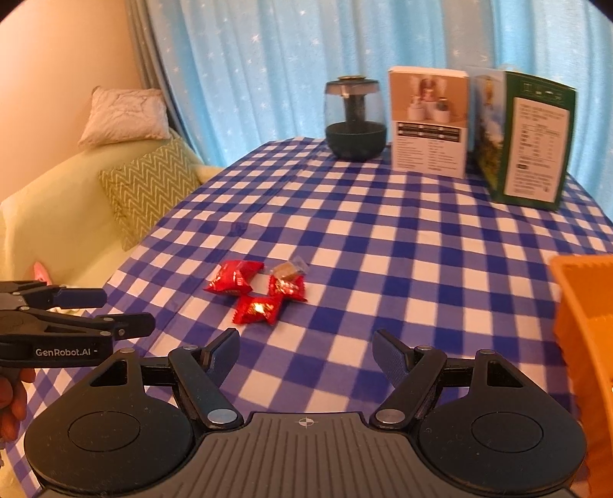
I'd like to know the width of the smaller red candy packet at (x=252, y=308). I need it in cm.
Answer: 2.4 centimeters
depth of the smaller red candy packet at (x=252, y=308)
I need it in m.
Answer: Close to 0.261 meters.
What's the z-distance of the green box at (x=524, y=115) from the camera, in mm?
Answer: The green box at (x=524, y=115) sits about 260 millimeters away.
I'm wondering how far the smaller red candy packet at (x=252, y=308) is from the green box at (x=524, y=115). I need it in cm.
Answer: approx 42.0 centimeters
